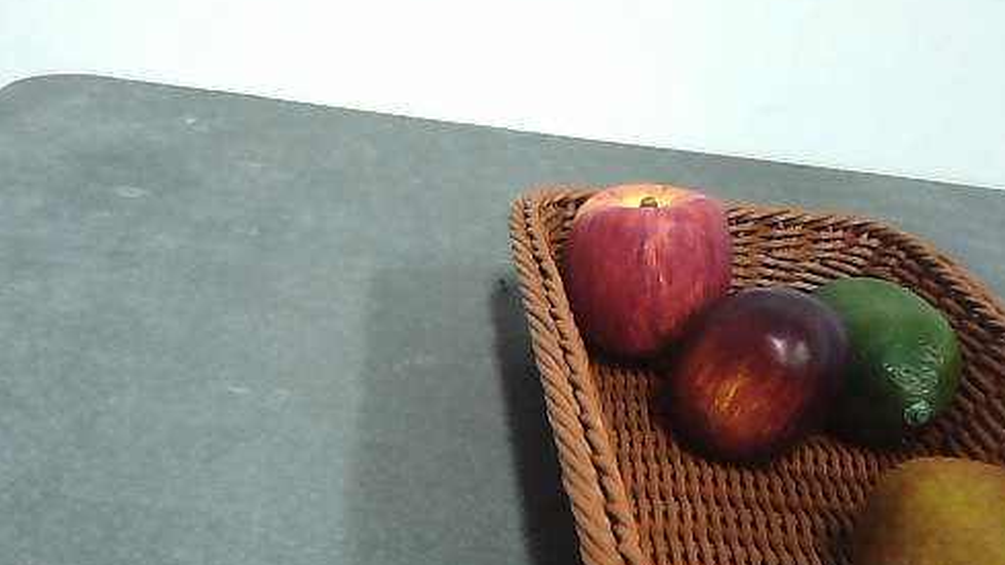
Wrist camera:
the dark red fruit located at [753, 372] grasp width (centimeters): 6
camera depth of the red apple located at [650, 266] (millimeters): 365
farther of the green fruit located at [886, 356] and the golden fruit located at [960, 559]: green fruit
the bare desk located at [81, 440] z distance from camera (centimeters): 33
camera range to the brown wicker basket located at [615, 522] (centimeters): 23
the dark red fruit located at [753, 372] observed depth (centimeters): 32
